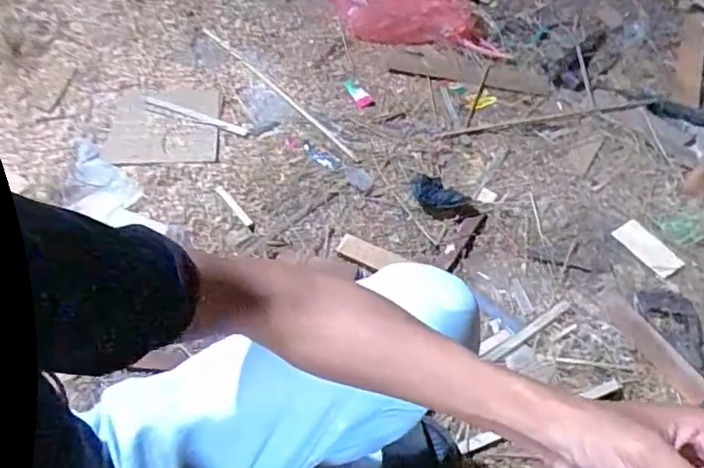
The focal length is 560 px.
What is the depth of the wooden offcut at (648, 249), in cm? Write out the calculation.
Edges: (621, 225), (675, 273)
True size ≈ 13.6 cm
Size in the image = √((675 − 621)² + (273 − 225)²) = 72 px
Distance from the camera = focal length × true size ÷ size in the image = 560 × 13.6 ÷ 72 = 105.8 cm
